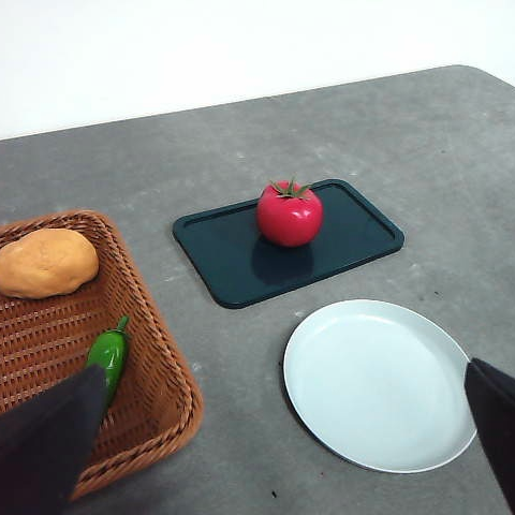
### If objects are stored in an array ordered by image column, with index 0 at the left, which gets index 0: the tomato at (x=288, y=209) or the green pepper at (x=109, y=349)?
the green pepper

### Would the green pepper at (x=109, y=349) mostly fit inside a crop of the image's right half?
no

